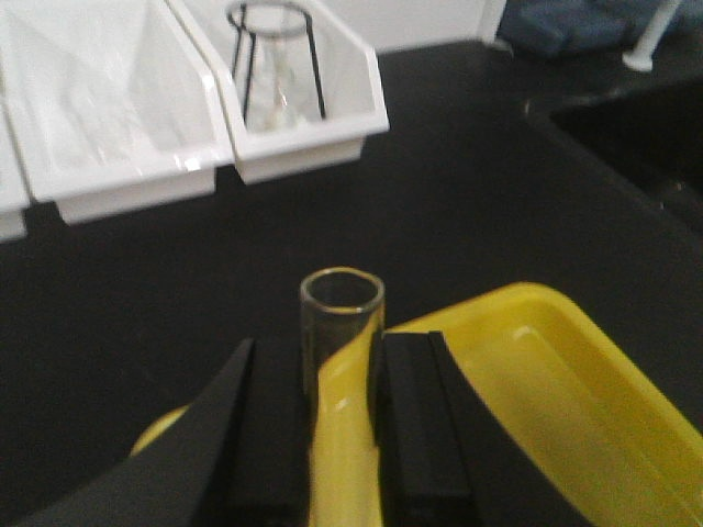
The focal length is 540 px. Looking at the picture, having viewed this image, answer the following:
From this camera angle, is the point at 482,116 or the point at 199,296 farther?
the point at 482,116

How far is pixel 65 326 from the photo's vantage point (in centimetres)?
40.3

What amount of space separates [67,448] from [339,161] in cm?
35.7

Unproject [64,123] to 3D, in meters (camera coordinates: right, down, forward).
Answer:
(-0.277, -0.117, 0.552)

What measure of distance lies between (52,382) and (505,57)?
27.78 inches

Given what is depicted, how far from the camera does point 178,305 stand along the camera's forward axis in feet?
1.393

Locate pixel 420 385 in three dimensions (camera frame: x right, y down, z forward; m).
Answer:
(0.014, 0.025, 0.092)

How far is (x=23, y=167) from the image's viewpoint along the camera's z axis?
0.417 meters

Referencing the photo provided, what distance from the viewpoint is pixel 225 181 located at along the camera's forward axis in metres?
0.534

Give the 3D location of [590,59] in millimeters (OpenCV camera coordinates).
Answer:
(371, -266, 809)

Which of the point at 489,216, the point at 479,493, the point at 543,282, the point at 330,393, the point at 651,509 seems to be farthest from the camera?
the point at 489,216

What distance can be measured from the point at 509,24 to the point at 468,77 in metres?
0.138

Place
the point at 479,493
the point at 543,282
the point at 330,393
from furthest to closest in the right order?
the point at 543,282 > the point at 330,393 > the point at 479,493

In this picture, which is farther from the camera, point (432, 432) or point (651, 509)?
point (651, 509)

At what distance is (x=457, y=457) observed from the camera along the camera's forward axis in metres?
0.076

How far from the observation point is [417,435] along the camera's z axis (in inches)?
3.17

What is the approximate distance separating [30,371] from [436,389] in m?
0.370

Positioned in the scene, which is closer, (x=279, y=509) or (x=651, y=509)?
(x=279, y=509)

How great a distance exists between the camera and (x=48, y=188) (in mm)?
418

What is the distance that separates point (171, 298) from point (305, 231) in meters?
0.133

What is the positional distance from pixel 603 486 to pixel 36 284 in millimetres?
433

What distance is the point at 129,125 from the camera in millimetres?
572

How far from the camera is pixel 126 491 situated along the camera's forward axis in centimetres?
6.5
